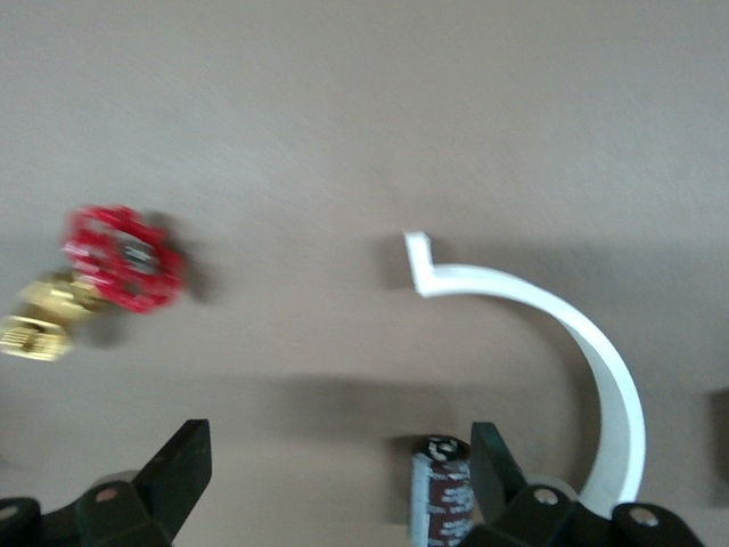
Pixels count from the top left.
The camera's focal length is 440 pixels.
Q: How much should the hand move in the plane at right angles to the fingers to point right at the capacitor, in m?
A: 0.04 m to the right and 0.04 m down, then it's aligned.
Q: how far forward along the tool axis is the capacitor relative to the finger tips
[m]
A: Around 0.03 m to go.
